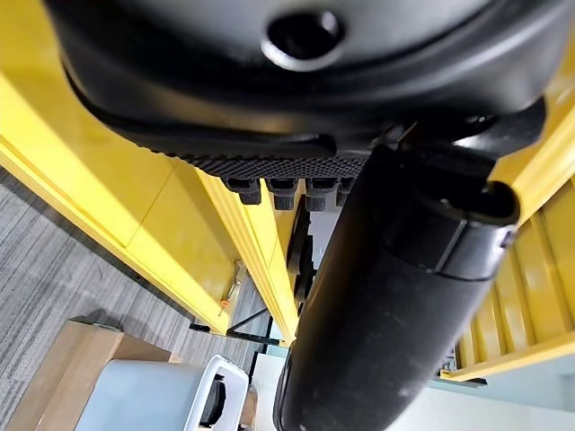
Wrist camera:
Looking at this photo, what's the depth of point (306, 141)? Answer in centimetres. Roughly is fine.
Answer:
Approximately 6 cm.
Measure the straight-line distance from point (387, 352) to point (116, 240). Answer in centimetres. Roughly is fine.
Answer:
Approximately 81 cm.
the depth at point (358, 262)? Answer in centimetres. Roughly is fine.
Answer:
Approximately 6 cm.
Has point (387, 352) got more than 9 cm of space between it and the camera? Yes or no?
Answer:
No.
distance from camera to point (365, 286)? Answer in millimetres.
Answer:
Approximately 62 mm.
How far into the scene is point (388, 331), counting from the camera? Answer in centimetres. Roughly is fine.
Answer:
Approximately 6 cm.
